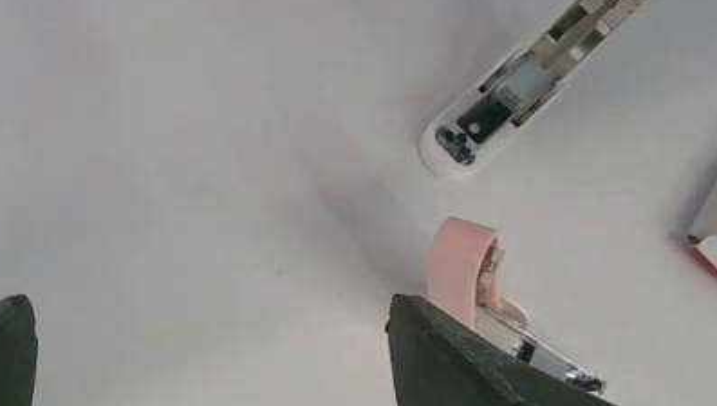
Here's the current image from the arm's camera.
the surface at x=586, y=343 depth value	31.6cm
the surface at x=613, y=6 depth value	31.8cm
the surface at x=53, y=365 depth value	25.4cm
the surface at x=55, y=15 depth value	30.5cm
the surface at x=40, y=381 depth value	25.1cm
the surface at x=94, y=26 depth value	30.8cm
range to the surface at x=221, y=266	28.5cm
